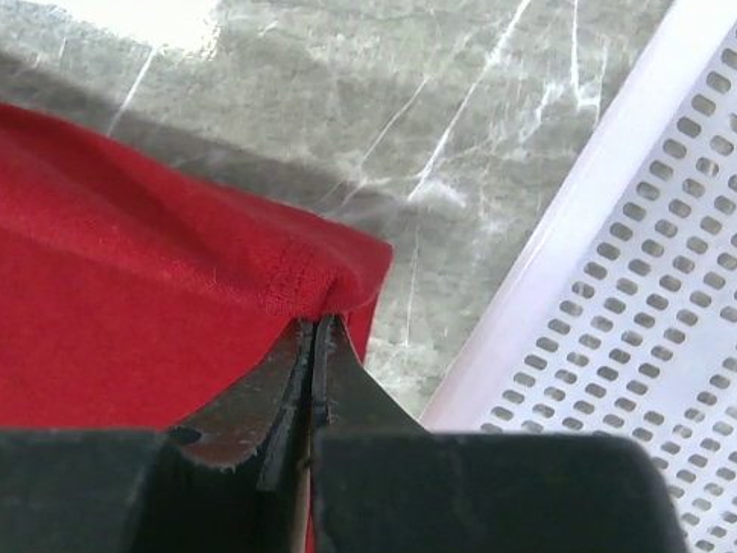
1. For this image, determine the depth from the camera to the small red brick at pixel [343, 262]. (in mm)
not visible
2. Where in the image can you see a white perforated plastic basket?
[661, 272]
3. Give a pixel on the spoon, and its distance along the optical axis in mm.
not in frame
